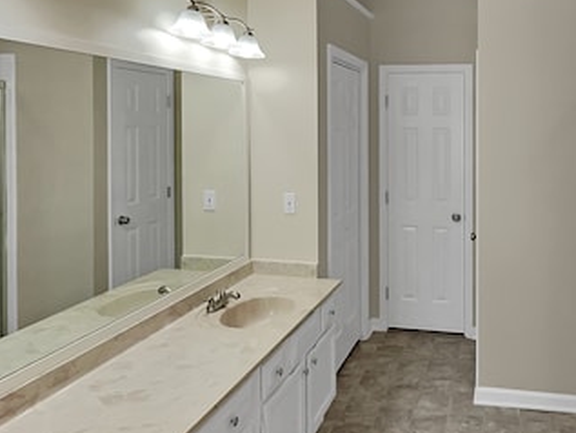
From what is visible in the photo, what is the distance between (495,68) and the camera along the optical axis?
301 centimetres

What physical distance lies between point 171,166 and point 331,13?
61.2 inches

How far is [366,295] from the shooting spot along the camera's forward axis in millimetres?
4432

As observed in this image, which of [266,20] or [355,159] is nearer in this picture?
[266,20]

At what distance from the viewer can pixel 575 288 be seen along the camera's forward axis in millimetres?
2974

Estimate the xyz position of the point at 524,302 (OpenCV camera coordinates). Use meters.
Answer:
(1.33, 0.49, 3.10)

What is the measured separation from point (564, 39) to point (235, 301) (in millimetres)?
2147

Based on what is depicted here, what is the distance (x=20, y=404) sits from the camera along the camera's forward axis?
5.92 ft

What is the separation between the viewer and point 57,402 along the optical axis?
73.6 inches

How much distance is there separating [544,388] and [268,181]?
196cm

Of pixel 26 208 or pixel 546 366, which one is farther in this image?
pixel 546 366

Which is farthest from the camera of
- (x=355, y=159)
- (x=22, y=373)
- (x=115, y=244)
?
(x=355, y=159)

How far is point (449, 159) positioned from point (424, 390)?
177cm

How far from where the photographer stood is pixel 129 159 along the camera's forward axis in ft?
7.81

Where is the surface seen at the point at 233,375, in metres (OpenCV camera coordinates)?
(-0.16, 0.51, 1.95)

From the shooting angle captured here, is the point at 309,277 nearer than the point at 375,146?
Yes

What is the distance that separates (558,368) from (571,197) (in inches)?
38.1

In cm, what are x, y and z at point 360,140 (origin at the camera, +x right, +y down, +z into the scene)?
(55, -56, 430)

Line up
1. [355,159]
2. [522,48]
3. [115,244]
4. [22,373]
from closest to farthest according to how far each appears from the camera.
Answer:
1. [22,373]
2. [115,244]
3. [522,48]
4. [355,159]

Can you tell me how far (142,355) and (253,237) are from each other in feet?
4.30

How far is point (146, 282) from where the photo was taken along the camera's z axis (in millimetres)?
2463

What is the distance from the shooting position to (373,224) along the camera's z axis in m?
4.51

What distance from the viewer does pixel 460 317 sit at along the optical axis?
14.3ft
